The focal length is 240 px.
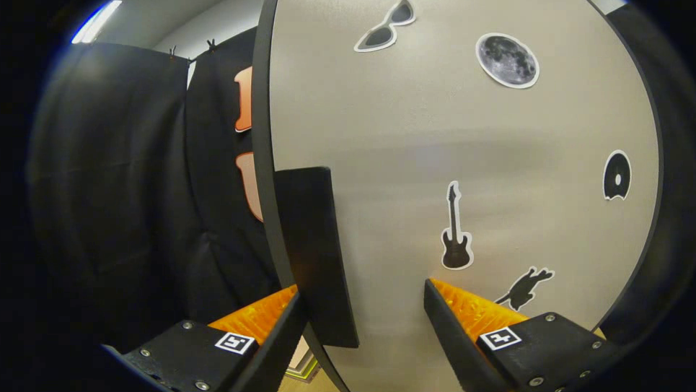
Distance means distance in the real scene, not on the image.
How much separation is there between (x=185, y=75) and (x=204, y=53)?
16.8 cm

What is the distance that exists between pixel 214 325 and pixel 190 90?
4.013 feet

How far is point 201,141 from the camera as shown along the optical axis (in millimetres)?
866

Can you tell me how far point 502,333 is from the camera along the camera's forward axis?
6.3 centimetres

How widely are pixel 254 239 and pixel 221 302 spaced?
0.44m

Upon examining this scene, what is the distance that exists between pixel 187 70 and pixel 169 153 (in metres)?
0.50

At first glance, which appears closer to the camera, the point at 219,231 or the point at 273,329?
the point at 273,329

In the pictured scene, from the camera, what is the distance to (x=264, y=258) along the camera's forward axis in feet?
3.10

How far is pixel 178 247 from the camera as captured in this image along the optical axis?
2.648ft

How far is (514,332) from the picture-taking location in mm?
60

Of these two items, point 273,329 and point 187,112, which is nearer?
point 273,329

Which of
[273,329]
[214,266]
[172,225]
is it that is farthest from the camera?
[214,266]

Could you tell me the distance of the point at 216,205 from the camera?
2.984 ft

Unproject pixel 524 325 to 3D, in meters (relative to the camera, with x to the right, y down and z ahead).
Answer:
(0.072, 0.064, 0.062)

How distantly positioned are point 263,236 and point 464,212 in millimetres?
914

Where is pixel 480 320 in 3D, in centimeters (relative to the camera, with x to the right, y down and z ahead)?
(6.2, 7.0, 8.6)

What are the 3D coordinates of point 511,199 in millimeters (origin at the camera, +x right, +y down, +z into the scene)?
(99, 4, 120)

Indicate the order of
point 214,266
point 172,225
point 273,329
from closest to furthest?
point 273,329 < point 172,225 < point 214,266

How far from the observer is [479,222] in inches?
5.01

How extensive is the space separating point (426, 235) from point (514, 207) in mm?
61

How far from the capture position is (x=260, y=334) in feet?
0.28

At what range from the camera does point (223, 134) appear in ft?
2.79
